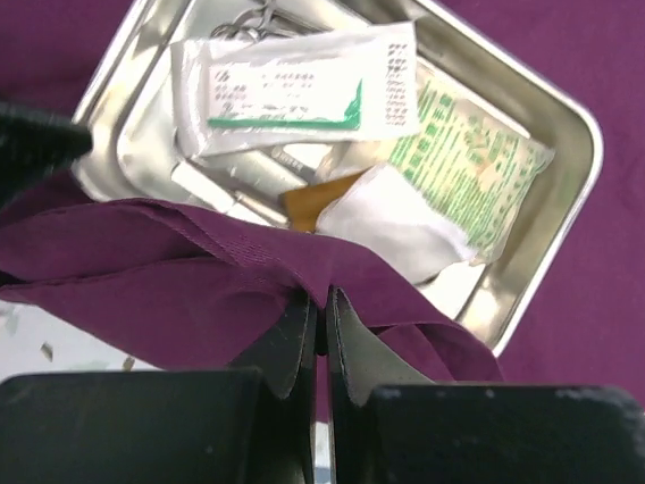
Where along the depth axis is pixel (110, 182), counting from the camera, in cm? No need to be exact. Answer: 23cm.
Depth to pixel (68, 53), please. [cm] No need to be exact. Answer: 22cm.
What's the camera depth reading for pixel (331, 2), in cm? No need to be exact. Answer: 24cm.
Pixel (630, 67) — depth, in cm? No need to be exact. Answer: 28cm.
I'd like the distance from the camera to pixel (177, 172). [cm] No need to be exact. Answer: 24cm.
Pixel (177, 172) is how far from pixel (110, 182), in cm? No need to be exact. Answer: 3cm.
